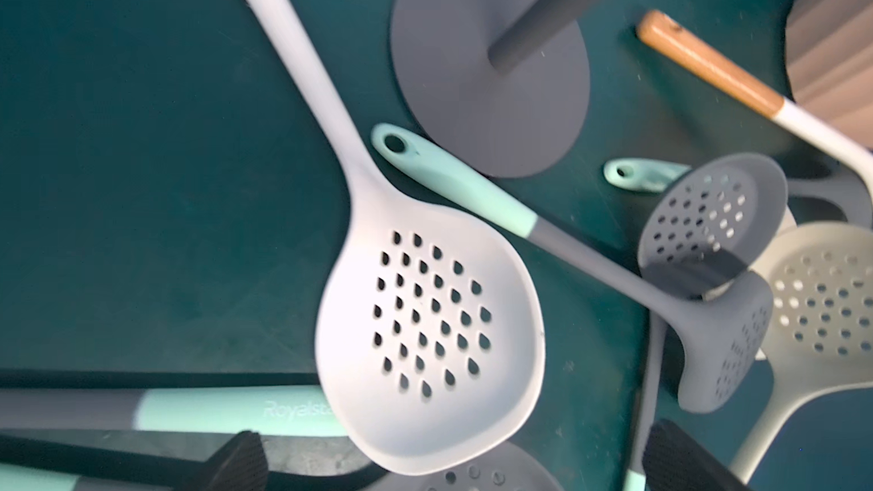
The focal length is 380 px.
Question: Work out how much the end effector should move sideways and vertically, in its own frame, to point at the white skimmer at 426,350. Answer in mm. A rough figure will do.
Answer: 13mm to the left, then 51mm down

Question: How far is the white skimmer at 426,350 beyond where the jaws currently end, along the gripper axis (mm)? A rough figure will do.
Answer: 77mm

